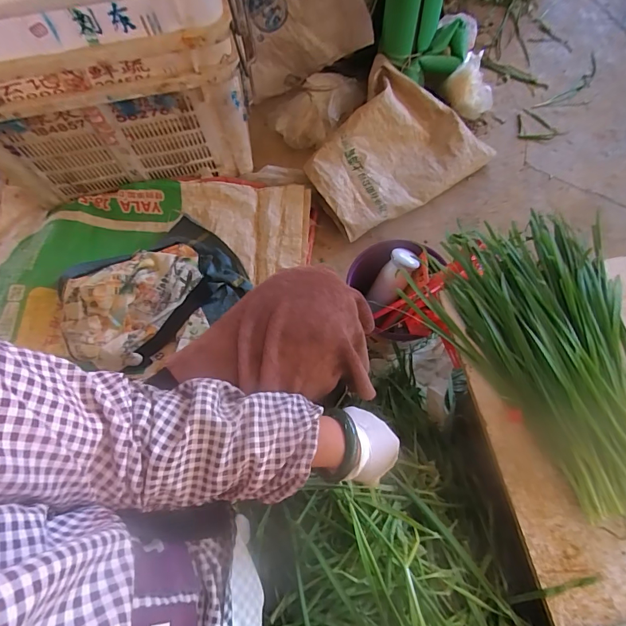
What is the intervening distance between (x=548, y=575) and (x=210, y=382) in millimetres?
458

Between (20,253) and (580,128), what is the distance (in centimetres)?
168.0

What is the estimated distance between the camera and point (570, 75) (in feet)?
4.41

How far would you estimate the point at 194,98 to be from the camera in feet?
2.75

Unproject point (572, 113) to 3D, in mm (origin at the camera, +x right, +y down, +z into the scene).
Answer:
(855, -658, 1268)

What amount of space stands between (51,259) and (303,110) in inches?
32.15

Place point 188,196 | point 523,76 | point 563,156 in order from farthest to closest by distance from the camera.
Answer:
1. point 523,76
2. point 563,156
3. point 188,196

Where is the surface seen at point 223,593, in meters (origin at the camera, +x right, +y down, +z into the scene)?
(-0.086, 0.268, 0.368)

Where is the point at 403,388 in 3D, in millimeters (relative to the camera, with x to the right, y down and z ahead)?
(186, 155, 790)

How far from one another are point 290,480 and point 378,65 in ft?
4.00

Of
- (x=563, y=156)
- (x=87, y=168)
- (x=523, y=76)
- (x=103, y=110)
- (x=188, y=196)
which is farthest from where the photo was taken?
(x=523, y=76)

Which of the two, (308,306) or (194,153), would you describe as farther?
(194,153)

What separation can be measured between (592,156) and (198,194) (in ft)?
3.92

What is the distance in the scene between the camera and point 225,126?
36.89 inches

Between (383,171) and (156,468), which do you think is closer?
(156,468)

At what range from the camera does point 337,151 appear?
41.99 inches

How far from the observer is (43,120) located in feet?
2.58

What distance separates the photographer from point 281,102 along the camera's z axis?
121.8 centimetres

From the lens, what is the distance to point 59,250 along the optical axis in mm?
981

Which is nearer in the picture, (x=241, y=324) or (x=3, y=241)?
(x=241, y=324)

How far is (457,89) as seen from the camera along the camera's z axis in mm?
1175

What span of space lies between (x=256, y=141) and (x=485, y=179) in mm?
698

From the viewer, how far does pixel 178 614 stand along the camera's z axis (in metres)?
0.30
